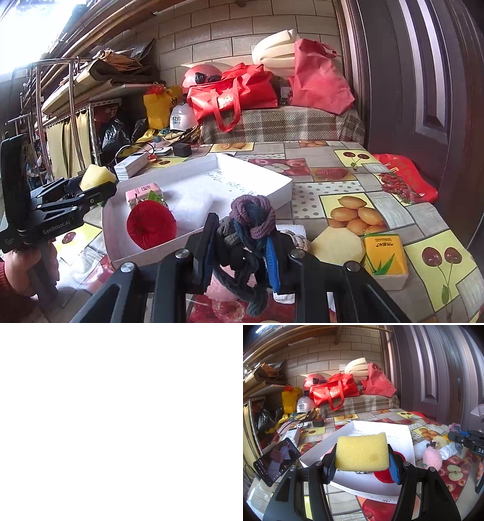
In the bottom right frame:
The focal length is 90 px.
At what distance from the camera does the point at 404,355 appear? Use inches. 27.9
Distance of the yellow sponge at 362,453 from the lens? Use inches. 3.6
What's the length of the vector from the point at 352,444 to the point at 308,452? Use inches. 7.0
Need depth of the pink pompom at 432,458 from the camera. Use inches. 6.1
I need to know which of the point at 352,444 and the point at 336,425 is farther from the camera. point at 336,425
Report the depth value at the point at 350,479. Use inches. 6.9
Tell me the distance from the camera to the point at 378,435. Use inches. 4.2
